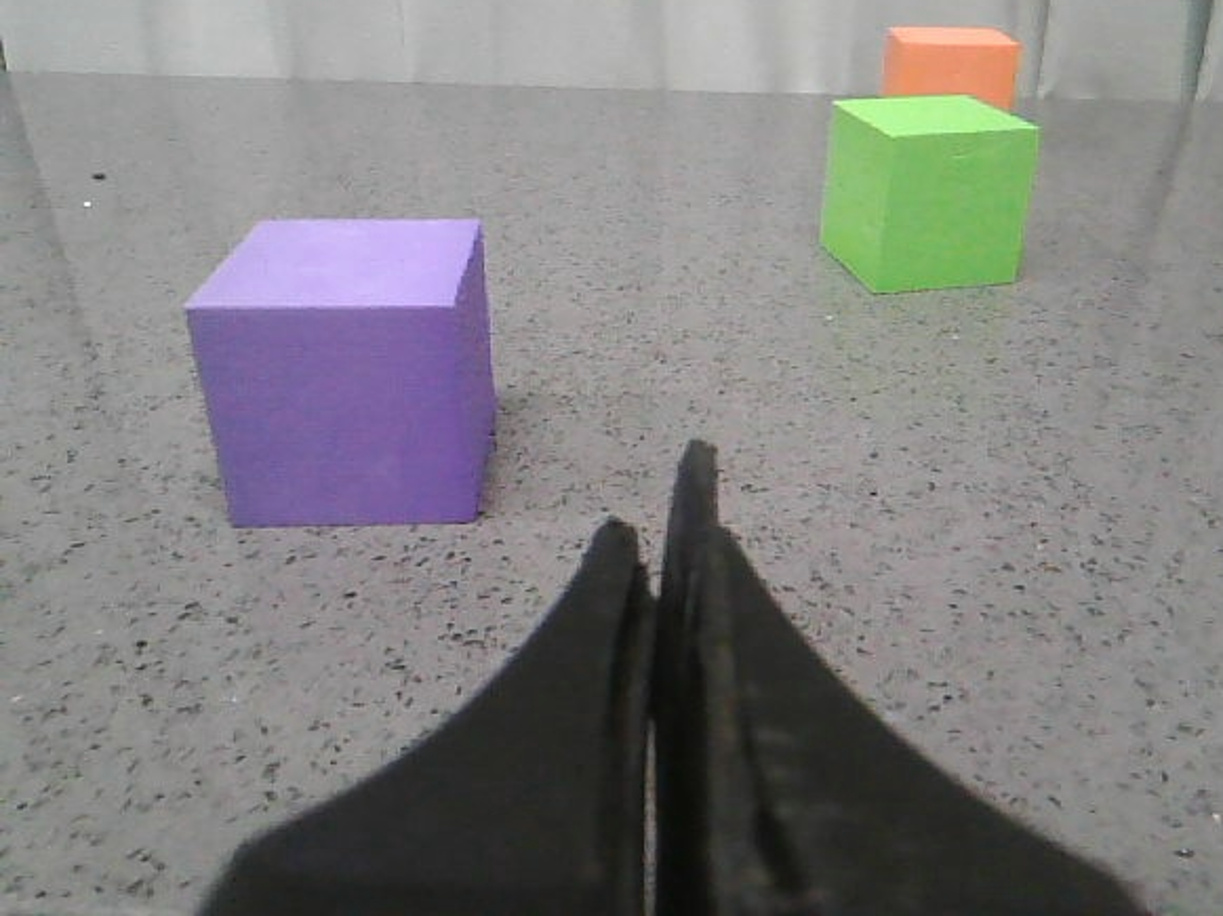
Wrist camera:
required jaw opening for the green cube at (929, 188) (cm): 8.0
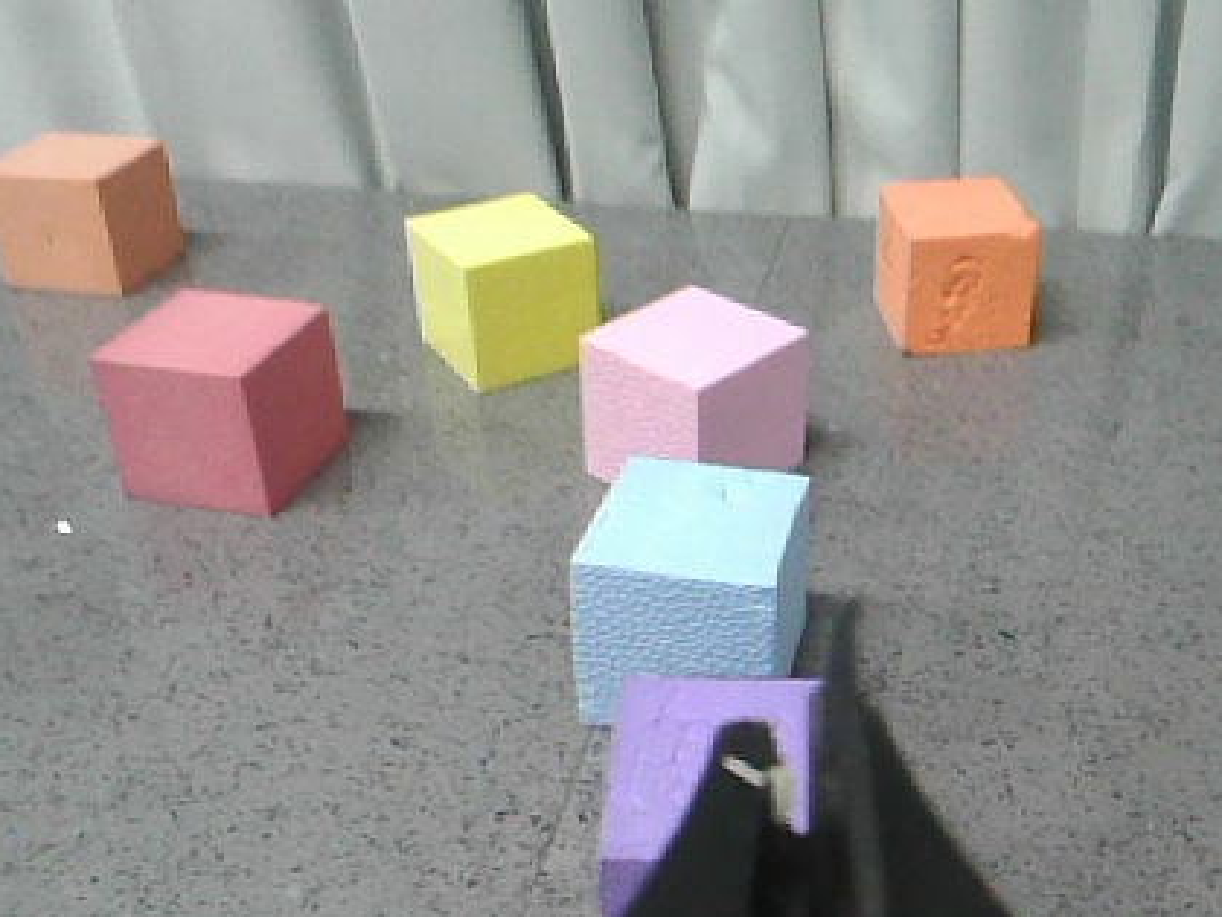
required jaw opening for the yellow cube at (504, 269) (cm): 8.4
